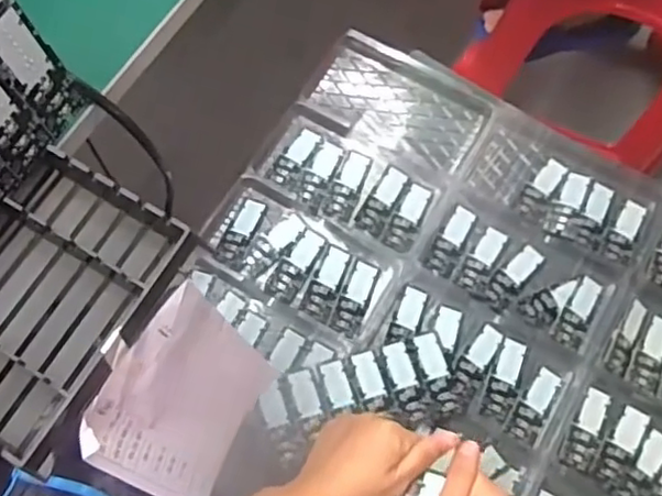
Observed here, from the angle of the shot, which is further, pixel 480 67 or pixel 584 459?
pixel 480 67

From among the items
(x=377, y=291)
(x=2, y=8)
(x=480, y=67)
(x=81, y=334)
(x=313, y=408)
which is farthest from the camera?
(x=480, y=67)

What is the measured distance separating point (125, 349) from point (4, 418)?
7.2 centimetres

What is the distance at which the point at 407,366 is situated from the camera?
0.617m

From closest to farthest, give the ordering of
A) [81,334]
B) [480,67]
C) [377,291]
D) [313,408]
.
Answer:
1. [81,334]
2. [313,408]
3. [377,291]
4. [480,67]

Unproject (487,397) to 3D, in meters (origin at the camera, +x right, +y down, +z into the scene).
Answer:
(0.131, 0.130, 0.629)

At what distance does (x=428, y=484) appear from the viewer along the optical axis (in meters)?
0.460

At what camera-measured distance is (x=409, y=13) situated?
135.9 centimetres

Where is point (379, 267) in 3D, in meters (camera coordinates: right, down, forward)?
(0.041, 0.019, 0.661)

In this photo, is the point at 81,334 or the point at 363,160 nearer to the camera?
the point at 81,334

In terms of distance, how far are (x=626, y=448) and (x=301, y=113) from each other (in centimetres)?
41.7

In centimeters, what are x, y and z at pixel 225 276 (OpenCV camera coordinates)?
(-10.0, 2.7, 63.9)

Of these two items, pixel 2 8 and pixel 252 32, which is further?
pixel 252 32

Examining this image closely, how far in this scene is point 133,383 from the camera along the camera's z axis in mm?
346

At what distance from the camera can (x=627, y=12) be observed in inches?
37.31

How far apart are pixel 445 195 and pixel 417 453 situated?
1.000 ft

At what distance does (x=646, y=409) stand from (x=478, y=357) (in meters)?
0.144

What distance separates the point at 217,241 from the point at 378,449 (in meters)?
0.279

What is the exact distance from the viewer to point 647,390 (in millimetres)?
651

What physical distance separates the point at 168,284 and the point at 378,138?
40.9 cm

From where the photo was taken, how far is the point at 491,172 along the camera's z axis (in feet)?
2.342

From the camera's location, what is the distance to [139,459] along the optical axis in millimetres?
370

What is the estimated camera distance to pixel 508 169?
2.353 feet
